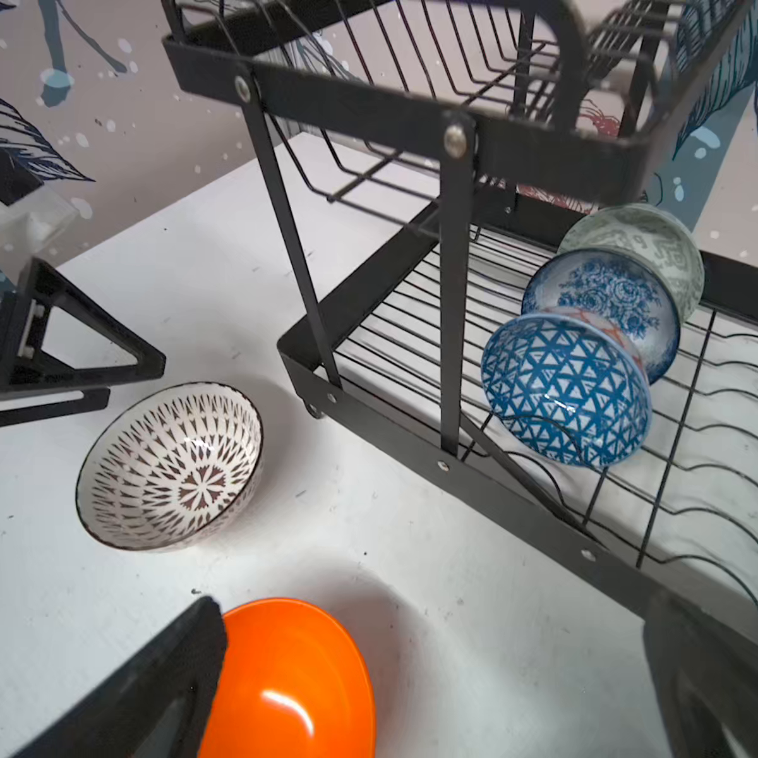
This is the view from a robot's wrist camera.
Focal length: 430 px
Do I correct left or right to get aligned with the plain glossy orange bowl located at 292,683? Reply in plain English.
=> The side of the gripper that the plain glossy orange bowl located at 292,683 is on is the left.
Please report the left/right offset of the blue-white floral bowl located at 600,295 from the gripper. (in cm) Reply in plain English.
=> I need to move sideways to line up with the blue-white floral bowl located at 600,295, and the move is 12.9 cm right.
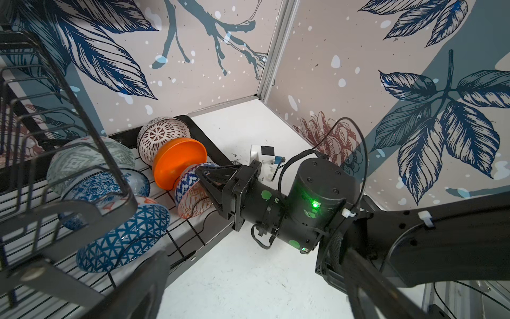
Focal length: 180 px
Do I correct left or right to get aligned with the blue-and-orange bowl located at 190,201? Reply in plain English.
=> The side of the gripper that the blue-and-orange bowl located at 190,201 is on is the left.
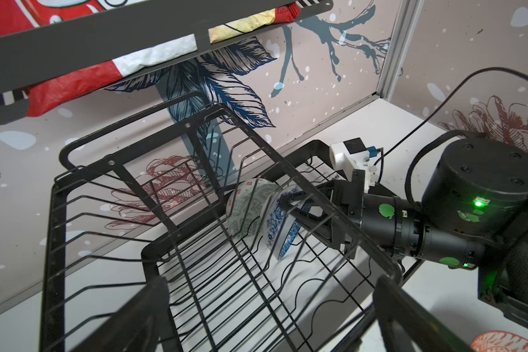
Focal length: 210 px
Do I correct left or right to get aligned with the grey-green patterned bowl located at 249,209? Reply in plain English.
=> The side of the gripper that the grey-green patterned bowl located at 249,209 is on is the left.
